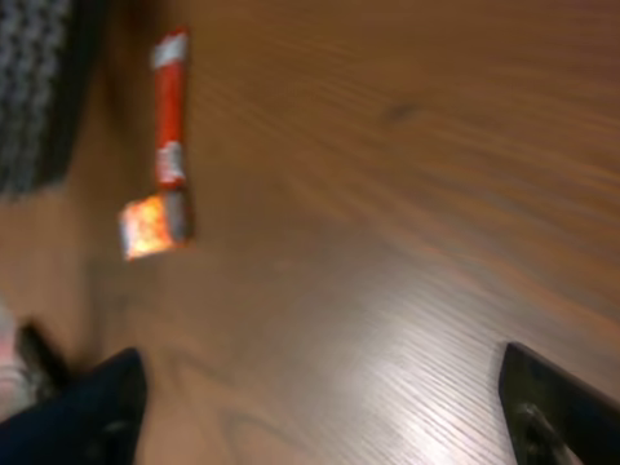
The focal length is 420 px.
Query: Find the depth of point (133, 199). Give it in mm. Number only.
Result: 483
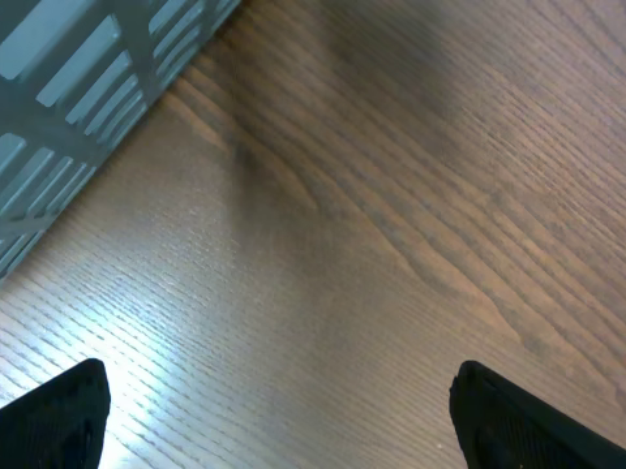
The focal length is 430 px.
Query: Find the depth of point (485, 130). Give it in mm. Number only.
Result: 281
